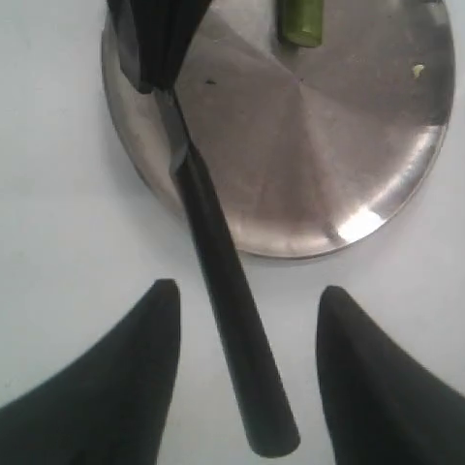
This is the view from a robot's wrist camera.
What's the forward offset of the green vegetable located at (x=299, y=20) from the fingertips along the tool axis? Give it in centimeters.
22.8 cm
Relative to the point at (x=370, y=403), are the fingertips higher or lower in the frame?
higher
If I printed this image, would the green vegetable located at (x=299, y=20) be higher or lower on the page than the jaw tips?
higher
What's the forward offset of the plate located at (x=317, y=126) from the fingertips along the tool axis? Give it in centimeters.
23.4 cm
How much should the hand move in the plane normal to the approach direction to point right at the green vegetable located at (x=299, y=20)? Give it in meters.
right: 0.030 m, then up: 0.079 m
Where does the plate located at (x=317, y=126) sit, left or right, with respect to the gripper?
right
